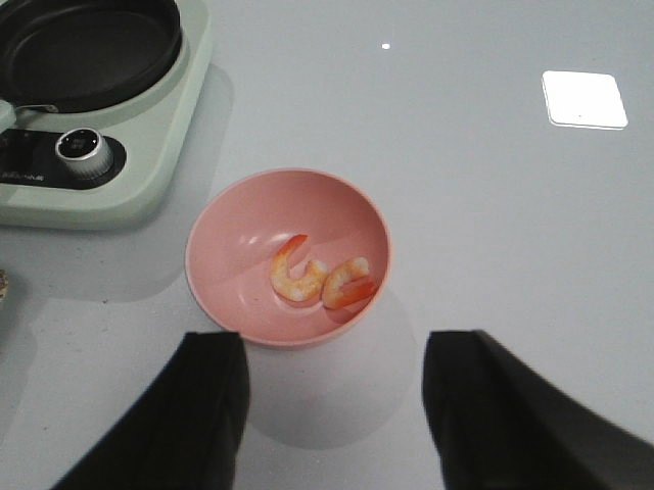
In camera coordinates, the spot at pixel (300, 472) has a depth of 31.4 cm.
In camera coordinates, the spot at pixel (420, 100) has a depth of 49.4 cm.
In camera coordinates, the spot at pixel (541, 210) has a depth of 42.2 cm.
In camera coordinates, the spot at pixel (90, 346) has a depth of 35.7 cm.
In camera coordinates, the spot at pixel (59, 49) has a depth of 44.6 cm.
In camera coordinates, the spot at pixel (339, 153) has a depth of 45.7 cm.
